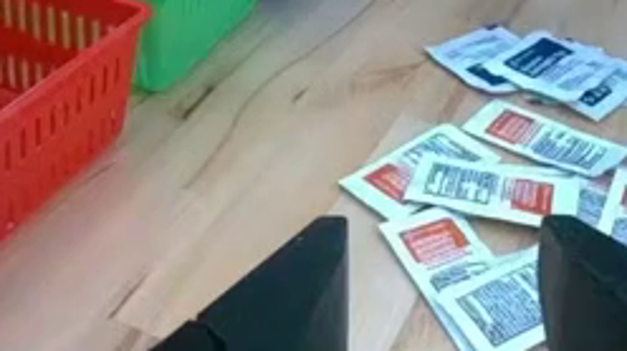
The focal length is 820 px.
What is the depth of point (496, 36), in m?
0.416
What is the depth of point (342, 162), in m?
0.325
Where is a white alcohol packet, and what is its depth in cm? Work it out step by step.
Position in the image: (506, 124)
Edge pixels: (475, 115), (613, 165)
Apparent span = √((613 - 475)² + (165 - 115)²) = 147 px
True span ≈ 6.2 cm
Depth = focal length × true span / apparent span = 820 × 6.2 / 147 = 34.6 cm
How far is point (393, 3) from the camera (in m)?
0.439
